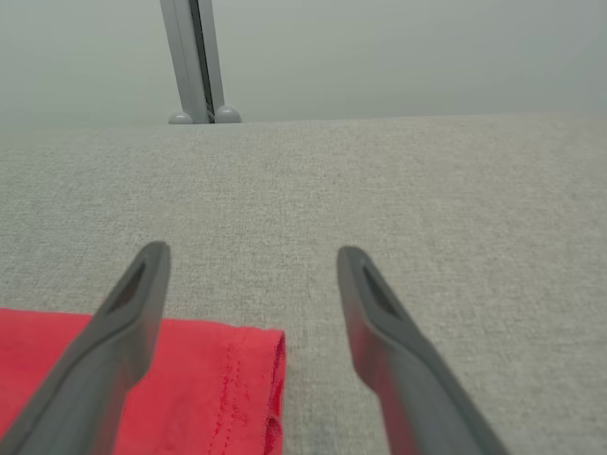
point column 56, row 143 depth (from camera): 0.33 metres
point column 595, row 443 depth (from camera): 0.15 metres
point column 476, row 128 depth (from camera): 0.34 metres
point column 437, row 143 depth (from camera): 0.31 metres
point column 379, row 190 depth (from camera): 0.26 metres
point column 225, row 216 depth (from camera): 0.24 metres
